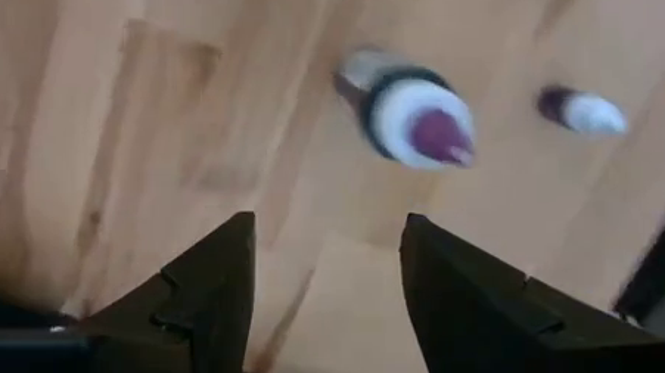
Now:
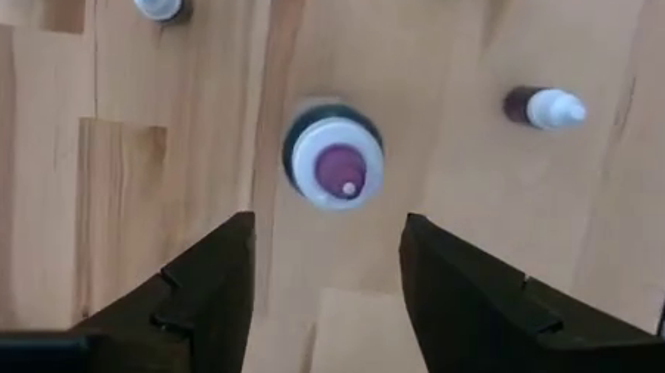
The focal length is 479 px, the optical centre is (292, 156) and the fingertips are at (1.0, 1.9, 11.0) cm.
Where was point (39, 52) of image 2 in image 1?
out of view
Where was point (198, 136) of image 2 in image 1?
[248, 65]
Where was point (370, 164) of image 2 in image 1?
[467, 134]
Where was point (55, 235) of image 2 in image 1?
[80, 132]
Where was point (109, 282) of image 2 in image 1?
[127, 191]
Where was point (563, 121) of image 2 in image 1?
[602, 129]
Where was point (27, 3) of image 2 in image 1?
out of view
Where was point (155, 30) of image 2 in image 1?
out of view
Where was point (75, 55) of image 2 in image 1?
out of view
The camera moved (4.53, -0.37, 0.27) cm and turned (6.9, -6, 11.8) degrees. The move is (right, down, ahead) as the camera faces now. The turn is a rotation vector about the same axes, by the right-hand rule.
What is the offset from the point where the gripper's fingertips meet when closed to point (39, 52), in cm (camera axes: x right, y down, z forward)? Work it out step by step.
Same point in image 1: out of view, so can't triangulate
Depth by eye ≈ 23.6 cm
Right of the camera ≈ -12.6 cm
Down from the camera ≈ -5.2 cm
From the fingertips = (right, down, depth) − fingertips = (-12.6, -5.2, 23.6) − (1.0, 1.9, 11.0) = (-13.6, -7.1, 12.6) cm
Would the fingertips close on that exact spot? no
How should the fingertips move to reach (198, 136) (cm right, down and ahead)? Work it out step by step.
Same point in image 1: (248, 65)
Lens distortion: small
With the camera's turn undone = (248, 65) rotated by (-6.9, 6, -11.8) degrees = (287, 129)
Parallax in x = 287 − 198 = 89 px
Pixels from centre = 287 − 292 = -5 px
Depth = (focal length × move right − pixels from centre × move ahead) ÷ parallax = (479 × 4.53 − (-5) × 0.27) ÷ 89 = (2169.87 − (-1.35)) ÷ 89 = 2171.22 ÷ 89 = 24.4 cm
Right of the camera = (x − centre x) × depth ÷ focal length = (198 − 292) × 24.4 ÷ 479 = -4.8 cm
Down from the camera = (y − centre y) × depth ÷ focal length = (136 − 156) × 24.4 ÷ 479 = -1.0 cm
From the fingertips = (right, down, depth) − fingertips = (-4.8, -1.0, 24.4) − (1.0, 1.9, 11.0) = (-5.8, -2.9, 13.4) cm
Would the fingertips close on that exact spot? no
